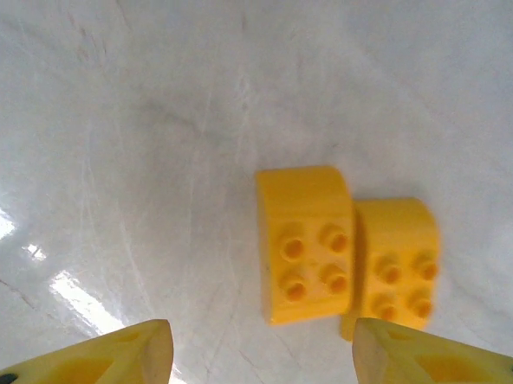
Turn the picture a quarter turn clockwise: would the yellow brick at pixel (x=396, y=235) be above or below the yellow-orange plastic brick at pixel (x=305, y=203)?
below
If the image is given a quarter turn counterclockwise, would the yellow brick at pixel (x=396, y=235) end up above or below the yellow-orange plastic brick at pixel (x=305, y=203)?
above
